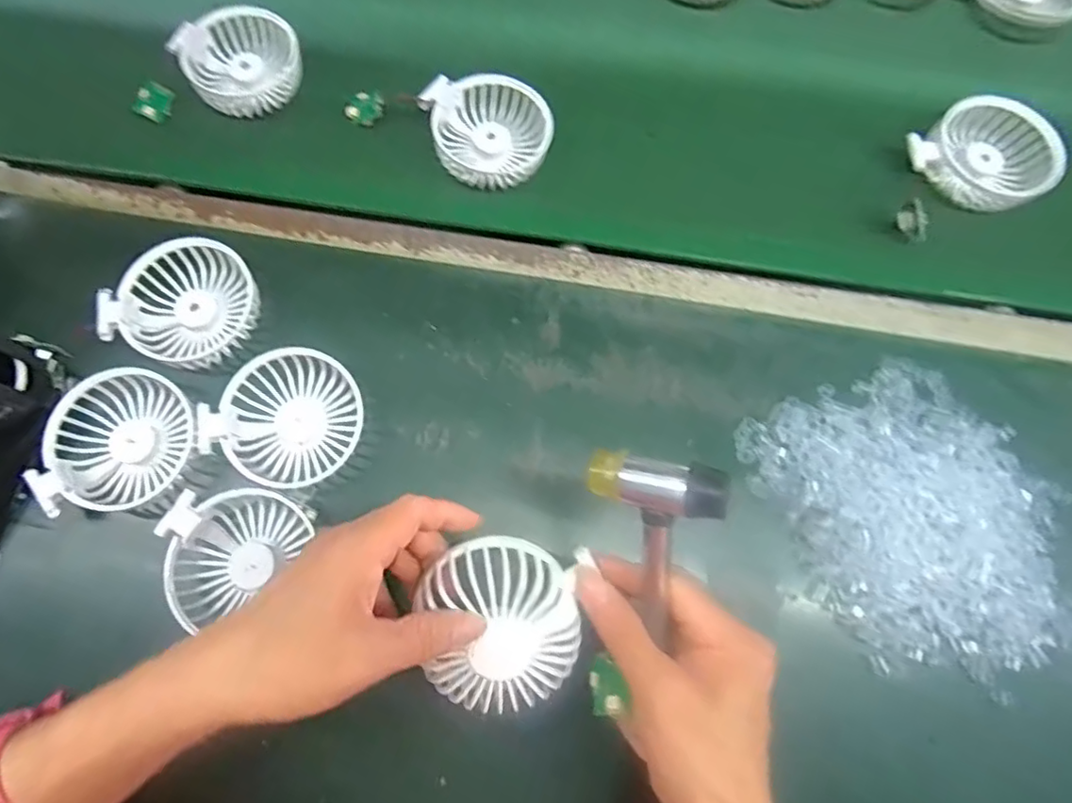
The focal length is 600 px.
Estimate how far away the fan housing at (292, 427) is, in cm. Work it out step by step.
Endpoints: (200, 421), (364, 421)
Real span ~ 10.8 cm
Span in pixels = 364 - 200 = 164 px
Depth = focal length * real span / span in pixels = 600 * 10.8 / 164 = 39.5 cm
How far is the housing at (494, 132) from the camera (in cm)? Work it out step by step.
Endpoints: (430, 129), (554, 129)
Real span ~ 9.8 cm
Span in pixels = 554 - 430 = 124 px
Depth = focal length * real span / span in pixels = 600 * 9.8 / 124 = 47.4 cm
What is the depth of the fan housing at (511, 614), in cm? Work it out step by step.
Endpoints: (496, 534), (496, 715)
Real span ~ 9.2 cm
Span in pixels = 715 - 534 = 181 px
Depth = focal length * real span / span in pixels = 600 * 9.2 / 181 = 30.5 cm
